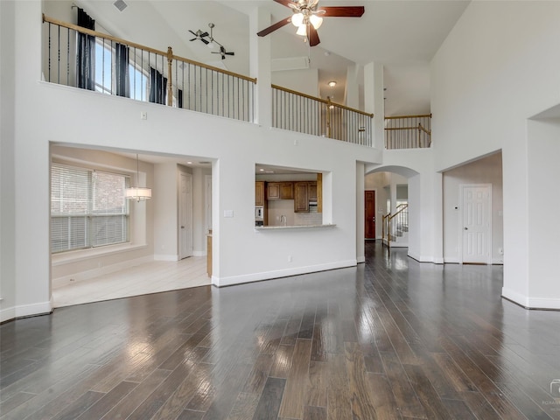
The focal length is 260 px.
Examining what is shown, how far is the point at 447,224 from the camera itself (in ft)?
22.0

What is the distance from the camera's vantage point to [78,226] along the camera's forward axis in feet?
17.2

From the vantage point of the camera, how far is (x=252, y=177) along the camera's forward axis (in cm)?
486

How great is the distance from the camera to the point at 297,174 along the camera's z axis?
8.80 m

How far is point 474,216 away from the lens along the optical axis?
259 inches

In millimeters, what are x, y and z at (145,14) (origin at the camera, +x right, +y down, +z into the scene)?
(-2844, -4140, 5574)

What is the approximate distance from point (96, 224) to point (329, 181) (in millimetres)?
5166

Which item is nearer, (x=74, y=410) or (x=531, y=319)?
(x=74, y=410)

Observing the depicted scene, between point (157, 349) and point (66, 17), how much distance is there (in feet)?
17.4

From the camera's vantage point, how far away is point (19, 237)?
10.4 ft

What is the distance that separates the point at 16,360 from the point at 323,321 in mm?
2893

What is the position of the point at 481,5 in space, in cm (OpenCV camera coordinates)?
(335, -340, 438)

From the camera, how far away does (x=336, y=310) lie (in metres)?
3.46

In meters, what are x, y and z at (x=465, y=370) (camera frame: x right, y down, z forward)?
(1.48, 1.29, 2.11)

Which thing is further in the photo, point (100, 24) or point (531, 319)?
point (100, 24)

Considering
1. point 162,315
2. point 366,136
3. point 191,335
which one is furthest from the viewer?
point 366,136

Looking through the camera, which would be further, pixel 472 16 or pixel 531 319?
pixel 472 16

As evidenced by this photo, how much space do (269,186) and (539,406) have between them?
26.1ft

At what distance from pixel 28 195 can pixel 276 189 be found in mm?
6610

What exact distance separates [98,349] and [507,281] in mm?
5342

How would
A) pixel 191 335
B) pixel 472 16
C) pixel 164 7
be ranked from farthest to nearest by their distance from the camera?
1. pixel 164 7
2. pixel 472 16
3. pixel 191 335

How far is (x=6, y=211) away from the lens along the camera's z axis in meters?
3.07

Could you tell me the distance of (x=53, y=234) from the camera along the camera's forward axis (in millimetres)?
4750
